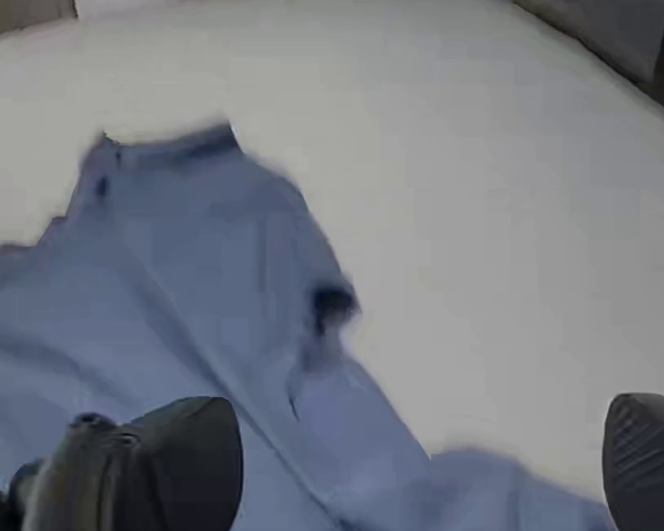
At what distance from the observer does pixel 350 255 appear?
346mm

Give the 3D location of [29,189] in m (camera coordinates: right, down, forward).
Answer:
(-0.348, -0.069, 0.462)

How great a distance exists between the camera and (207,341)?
0.284 meters

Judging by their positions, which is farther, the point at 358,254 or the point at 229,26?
the point at 229,26

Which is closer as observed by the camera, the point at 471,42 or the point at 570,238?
the point at 570,238

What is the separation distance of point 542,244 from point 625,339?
104mm

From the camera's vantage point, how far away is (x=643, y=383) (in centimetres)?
23.3

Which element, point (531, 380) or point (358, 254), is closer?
point (531, 380)

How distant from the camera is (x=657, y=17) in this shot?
4.114 ft

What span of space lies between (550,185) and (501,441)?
0.259 metres

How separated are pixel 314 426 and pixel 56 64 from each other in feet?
3.287

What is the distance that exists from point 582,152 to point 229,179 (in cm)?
35.9

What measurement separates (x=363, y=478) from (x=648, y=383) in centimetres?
17.6

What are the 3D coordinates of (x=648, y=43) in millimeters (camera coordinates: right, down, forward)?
(1193, -833, 1342)

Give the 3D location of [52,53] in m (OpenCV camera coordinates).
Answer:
(-0.712, -0.471, 0.945)

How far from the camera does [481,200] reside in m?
0.380

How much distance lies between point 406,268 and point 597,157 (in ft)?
0.860

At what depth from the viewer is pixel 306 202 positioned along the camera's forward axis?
1.316 feet

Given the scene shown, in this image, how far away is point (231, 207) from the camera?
387 mm

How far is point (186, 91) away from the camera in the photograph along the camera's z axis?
0.633m

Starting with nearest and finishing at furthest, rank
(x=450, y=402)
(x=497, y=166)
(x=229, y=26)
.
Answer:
(x=450, y=402) < (x=497, y=166) < (x=229, y=26)

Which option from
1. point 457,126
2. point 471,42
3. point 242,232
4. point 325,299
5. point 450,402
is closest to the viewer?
point 450,402

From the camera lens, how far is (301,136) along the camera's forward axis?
1.619ft
